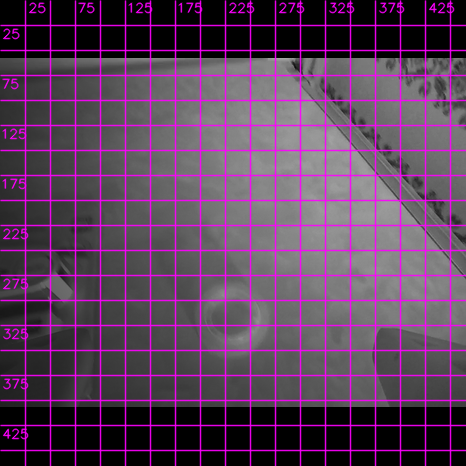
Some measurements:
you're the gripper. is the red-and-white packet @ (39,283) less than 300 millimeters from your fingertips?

yes

